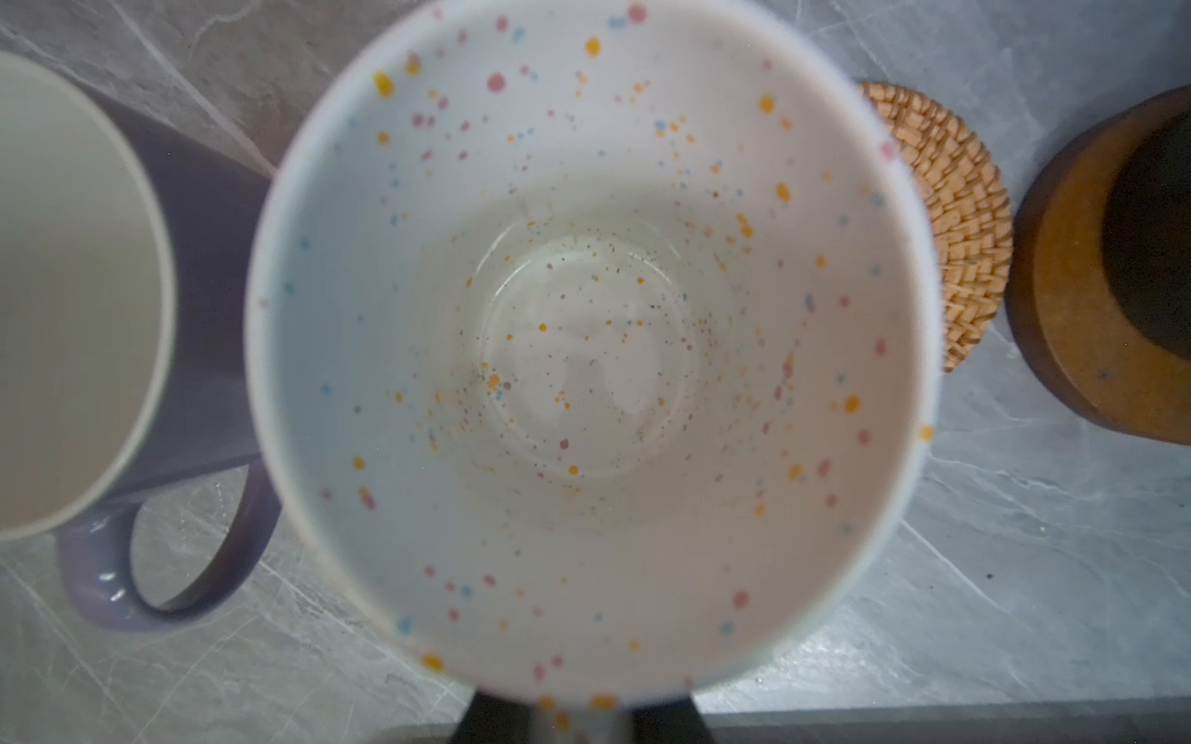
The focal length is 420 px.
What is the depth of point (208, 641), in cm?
18.1
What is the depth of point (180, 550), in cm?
18.1
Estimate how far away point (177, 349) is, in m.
0.077
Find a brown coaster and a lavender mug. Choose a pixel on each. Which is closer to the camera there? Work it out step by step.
Brown coaster: at (957, 177), depth ≈ 14.5 cm
Lavender mug: at (175, 432), depth ≈ 8.3 cm
Compare the depths: 8.3 < 14.5
Answer: lavender mug
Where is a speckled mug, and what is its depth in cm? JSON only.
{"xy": [597, 332], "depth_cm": 14.2}
